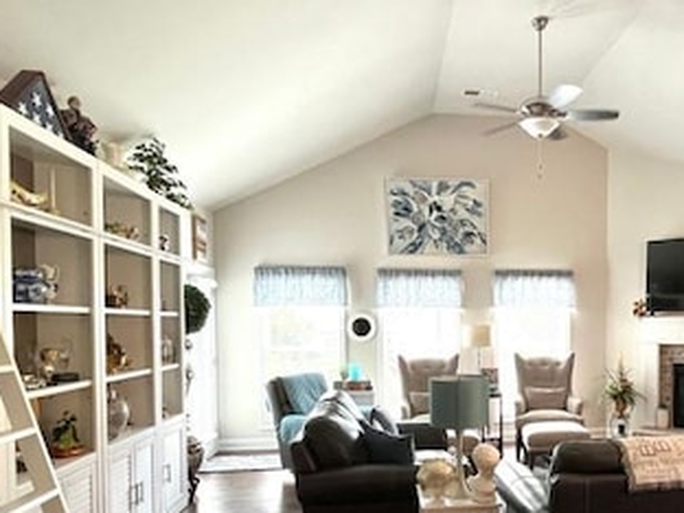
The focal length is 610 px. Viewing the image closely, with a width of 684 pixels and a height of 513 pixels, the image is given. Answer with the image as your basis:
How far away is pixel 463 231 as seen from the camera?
7.21 m

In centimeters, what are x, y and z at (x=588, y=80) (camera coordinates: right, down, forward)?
(247, -174, 596)

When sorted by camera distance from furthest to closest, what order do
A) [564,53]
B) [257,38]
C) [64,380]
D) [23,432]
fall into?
[564,53] → [257,38] → [64,380] → [23,432]

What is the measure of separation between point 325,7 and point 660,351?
16.6 ft

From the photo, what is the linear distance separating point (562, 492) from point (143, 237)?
3.30 metres

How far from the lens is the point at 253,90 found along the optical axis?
4898 millimetres

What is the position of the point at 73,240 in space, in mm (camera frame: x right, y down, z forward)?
(-1364, -45, 3681)

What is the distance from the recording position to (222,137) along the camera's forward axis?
5482 millimetres

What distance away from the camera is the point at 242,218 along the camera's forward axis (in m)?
7.49

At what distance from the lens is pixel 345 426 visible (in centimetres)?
325

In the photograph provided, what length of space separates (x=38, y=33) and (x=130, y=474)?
94.3 inches

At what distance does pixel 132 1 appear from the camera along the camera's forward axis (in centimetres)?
348

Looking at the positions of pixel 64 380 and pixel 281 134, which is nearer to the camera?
pixel 64 380

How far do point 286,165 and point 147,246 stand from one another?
2805 millimetres

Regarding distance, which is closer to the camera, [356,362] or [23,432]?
[23,432]

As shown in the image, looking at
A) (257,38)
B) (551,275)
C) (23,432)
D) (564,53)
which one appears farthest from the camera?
(551,275)

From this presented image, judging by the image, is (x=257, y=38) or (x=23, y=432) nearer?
(x=23, y=432)

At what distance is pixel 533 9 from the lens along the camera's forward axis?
15.6 ft

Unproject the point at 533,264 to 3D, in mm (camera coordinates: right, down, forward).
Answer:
(2350, 89, 7152)

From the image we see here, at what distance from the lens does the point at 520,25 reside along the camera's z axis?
5.04m

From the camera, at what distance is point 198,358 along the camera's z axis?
22.5 ft

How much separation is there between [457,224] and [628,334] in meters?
2.47

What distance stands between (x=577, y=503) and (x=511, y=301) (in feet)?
16.3
